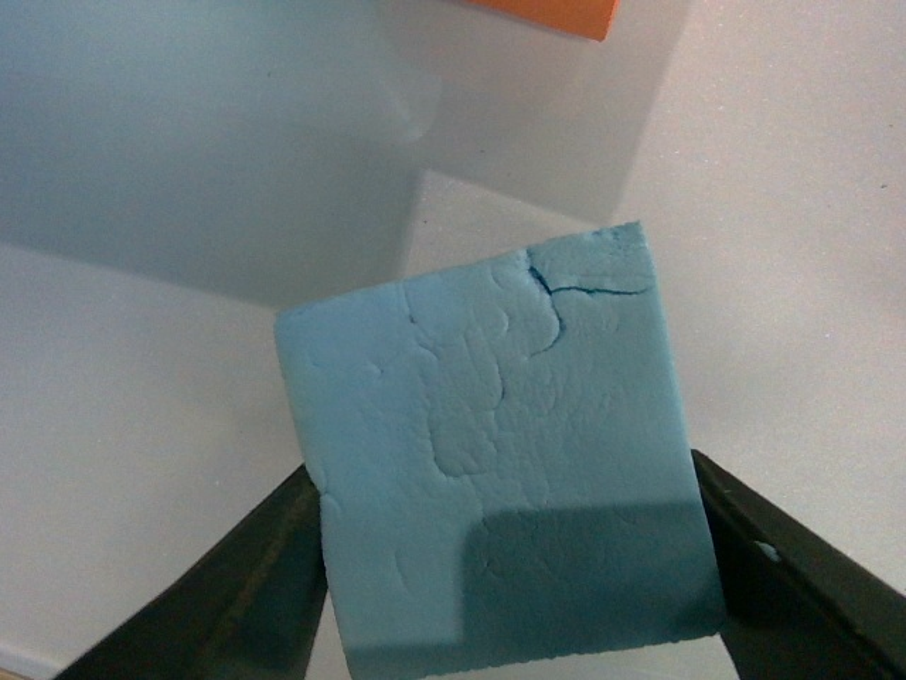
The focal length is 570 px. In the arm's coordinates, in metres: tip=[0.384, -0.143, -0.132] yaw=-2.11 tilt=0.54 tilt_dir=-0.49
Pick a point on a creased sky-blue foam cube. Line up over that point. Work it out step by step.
Creased sky-blue foam cube: pixel (496, 425)
Going straight down, the gripper lands at: (501, 466)
Offset right in the image ≈ -0.002 m
Offset up in the image ≈ 0.009 m
Image right, in the arm's axes = (cos(yaw), sin(yaw)) = (cos(-2.11), sin(-2.11)) = (-0.513, -0.858)
Image up, in the arm's axes = (-sin(yaw), cos(yaw)) = (0.858, -0.513)
Move = offset right × image right + offset up × image up = -0.002 × (-0.513, -0.858) + 0.009 × (0.858, -0.513) = (0.009, -0.003) m
Goal = tip + move = (0.384, -0.143) + (0.009, -0.003) = (0.393, -0.146) m
Length of the move = √(0.009² + (-0.003)²) = 0.009 m
Lined up before the move (within 0.02 m)? 0.009 < 0.02, so yes
